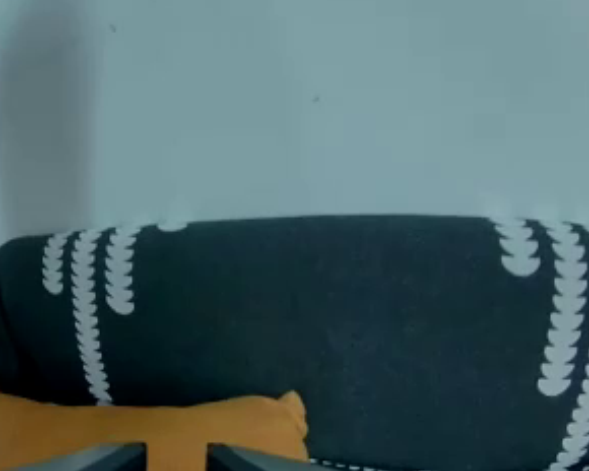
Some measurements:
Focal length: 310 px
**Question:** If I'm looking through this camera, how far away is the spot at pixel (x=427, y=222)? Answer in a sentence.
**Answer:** Its depth is about 13.4 inches.

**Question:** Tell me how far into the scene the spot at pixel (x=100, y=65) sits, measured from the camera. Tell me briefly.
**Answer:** Estimated at 13.3 inches.

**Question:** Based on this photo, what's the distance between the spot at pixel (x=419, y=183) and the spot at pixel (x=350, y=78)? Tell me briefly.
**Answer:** Roughly 5.1 inches.

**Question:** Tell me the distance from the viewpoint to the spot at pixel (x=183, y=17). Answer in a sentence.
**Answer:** That's 12.7 inches.

